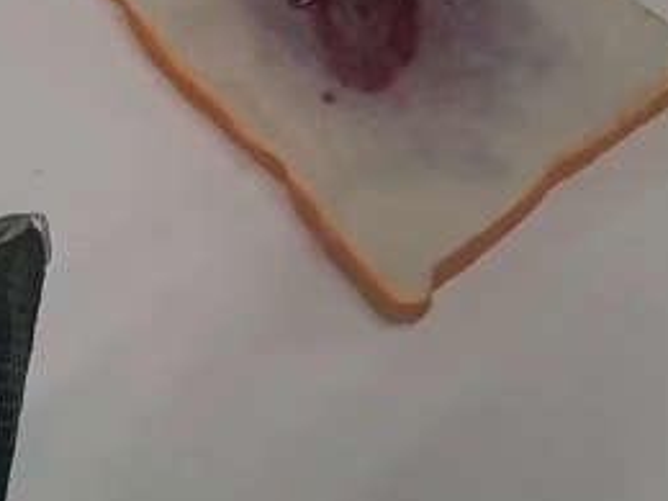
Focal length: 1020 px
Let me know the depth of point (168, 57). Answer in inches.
8.8 in, roughly.

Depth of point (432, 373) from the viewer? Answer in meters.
It's roughly 0.201 m from the lens.

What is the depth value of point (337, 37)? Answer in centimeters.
Its depth is about 22.9 cm.

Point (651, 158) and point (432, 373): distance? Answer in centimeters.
Estimated: 7.9 cm.

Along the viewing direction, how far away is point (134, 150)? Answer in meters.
That's 0.218 m.

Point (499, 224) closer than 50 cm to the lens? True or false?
True

